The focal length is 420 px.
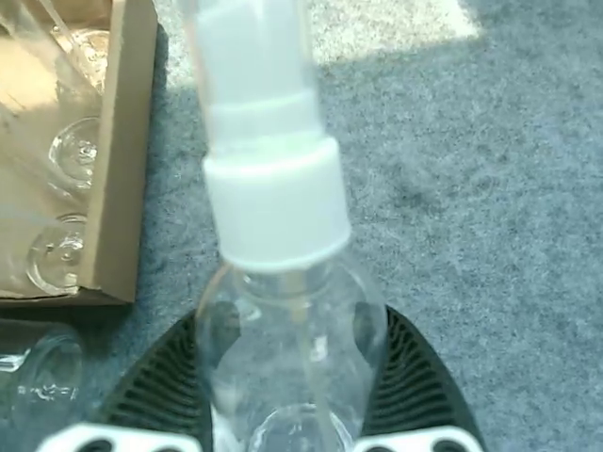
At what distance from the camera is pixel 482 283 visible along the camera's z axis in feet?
0.610

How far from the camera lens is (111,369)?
6.84 inches

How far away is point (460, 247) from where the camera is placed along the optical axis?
0.191 m

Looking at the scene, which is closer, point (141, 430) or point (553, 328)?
point (141, 430)

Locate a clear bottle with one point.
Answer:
[293, 378]

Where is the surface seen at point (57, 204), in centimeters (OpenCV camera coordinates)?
(-11.4, -1.0, 19.1)

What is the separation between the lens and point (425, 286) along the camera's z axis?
0.185 m

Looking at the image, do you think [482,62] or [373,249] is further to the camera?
[482,62]

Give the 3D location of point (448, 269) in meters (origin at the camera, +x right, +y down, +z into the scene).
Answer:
(0.060, 0.019, 0.187)

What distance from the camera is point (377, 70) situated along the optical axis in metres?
0.218

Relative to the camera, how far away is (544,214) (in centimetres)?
19.6

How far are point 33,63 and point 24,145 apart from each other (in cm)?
4.7

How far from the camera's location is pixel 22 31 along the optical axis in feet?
0.696

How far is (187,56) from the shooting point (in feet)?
0.717

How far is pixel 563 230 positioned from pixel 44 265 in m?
0.229

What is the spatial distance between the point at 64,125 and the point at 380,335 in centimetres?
18.2

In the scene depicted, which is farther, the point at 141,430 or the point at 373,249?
the point at 373,249

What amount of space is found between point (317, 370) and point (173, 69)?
0.180 metres
